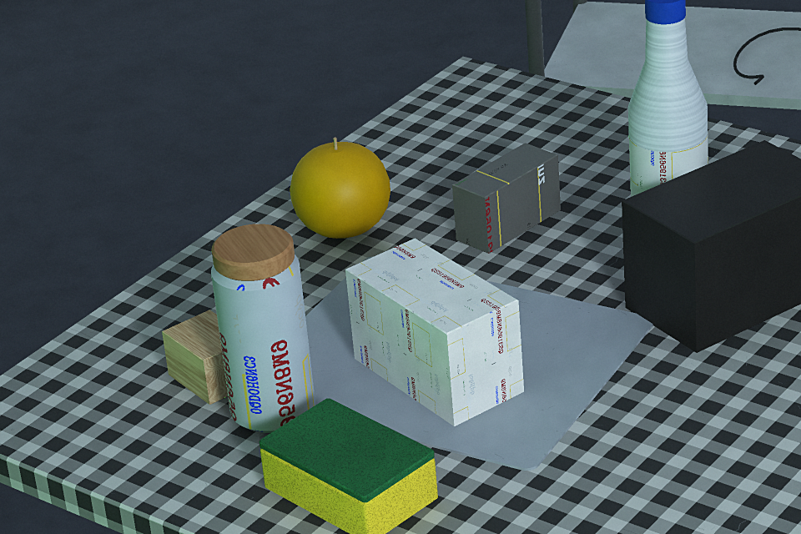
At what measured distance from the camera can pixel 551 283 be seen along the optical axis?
1890 mm

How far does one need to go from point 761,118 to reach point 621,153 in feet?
5.548

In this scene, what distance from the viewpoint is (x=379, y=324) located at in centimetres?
176.2

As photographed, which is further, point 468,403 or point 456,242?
point 456,242

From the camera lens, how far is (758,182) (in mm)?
1807

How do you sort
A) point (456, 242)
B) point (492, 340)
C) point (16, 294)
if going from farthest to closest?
point (16, 294) > point (456, 242) > point (492, 340)

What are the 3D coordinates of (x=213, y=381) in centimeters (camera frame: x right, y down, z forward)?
(-13.8, 8.4, 176.9)

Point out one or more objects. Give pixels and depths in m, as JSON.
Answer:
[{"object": "block", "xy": [197, 356], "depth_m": 1.761}, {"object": "sponge", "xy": [349, 469], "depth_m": 1.626}]

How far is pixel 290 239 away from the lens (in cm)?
168.8

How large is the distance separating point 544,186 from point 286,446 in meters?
0.408

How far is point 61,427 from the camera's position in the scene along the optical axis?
177.0cm

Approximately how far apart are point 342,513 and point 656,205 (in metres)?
0.352

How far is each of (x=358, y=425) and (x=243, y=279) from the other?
129 mm

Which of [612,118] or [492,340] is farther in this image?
[612,118]

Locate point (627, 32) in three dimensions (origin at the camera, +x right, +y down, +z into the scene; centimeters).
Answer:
(32.1, -33.2, 341.3)

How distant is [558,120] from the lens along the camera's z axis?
83.59 inches

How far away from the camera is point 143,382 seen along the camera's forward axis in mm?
1813

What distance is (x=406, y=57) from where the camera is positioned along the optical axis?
157.05 inches
